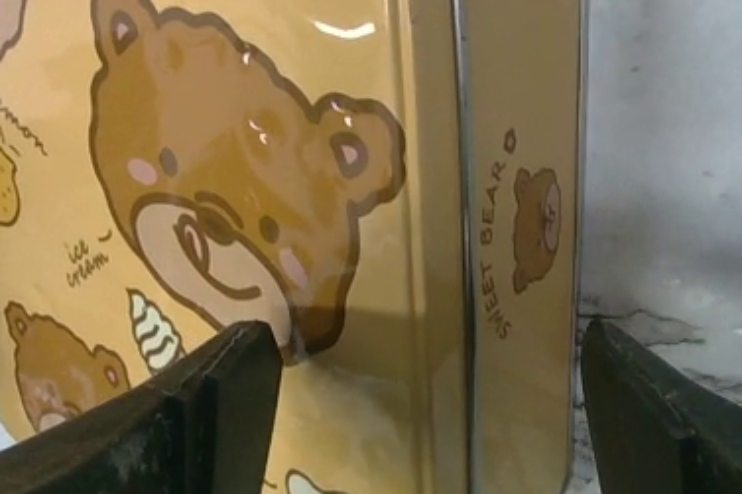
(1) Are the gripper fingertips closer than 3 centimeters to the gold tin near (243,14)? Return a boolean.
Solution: false
